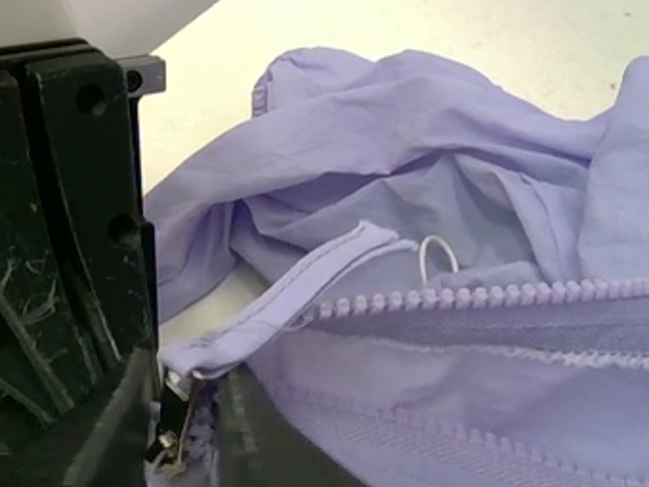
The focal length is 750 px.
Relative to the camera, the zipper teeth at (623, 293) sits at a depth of 7.8 inches.
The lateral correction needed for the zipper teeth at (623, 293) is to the right.
